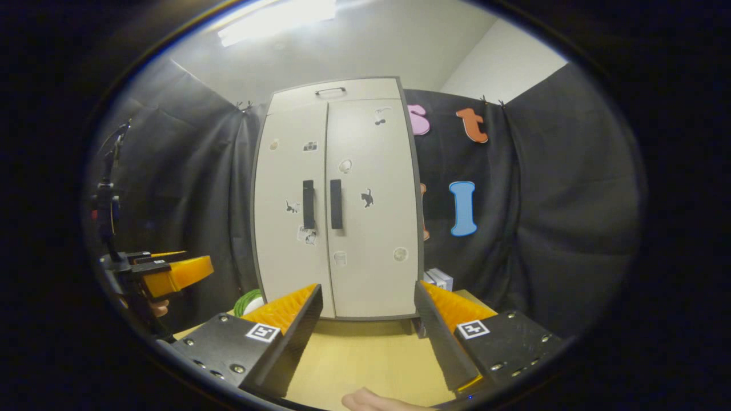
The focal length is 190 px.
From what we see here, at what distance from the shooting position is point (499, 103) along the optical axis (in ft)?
2.871

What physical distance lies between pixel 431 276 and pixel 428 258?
0.292m

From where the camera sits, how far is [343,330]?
536mm

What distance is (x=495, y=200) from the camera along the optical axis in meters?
0.835

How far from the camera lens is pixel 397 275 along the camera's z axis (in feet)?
1.588

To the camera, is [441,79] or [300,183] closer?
[300,183]

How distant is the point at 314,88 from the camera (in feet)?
1.854

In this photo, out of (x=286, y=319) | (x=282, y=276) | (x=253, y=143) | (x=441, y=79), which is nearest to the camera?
(x=286, y=319)

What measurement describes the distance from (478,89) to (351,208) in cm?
183.5

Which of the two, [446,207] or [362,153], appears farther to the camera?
[446,207]

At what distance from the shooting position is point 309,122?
0.527 metres

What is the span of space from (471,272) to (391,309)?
654 millimetres

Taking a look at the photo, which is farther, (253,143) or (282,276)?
(253,143)

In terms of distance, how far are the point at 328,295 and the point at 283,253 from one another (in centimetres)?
19.1

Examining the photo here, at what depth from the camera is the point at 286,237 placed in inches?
19.13

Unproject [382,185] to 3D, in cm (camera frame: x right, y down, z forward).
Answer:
(4.4, -7.9, 50.5)

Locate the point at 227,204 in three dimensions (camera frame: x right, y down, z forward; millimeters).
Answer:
(-713, -32, 736)

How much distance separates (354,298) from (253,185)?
1.618ft

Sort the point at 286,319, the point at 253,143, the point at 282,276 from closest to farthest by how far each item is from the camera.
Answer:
the point at 286,319, the point at 282,276, the point at 253,143

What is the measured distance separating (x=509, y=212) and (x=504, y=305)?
0.729m

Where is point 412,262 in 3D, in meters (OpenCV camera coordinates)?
(0.130, 0.169, 0.488)

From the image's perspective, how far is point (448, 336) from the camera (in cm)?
6.4

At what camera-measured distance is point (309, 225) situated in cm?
47.4
